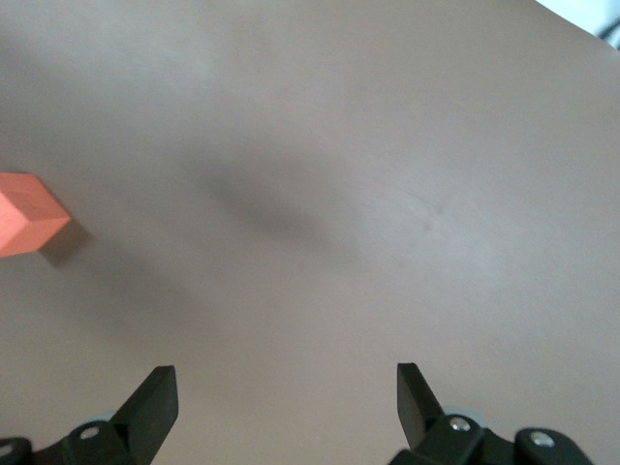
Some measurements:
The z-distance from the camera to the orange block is 35.3 centimetres.
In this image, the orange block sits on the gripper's left.
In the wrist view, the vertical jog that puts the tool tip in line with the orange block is 5.3 centimetres up.
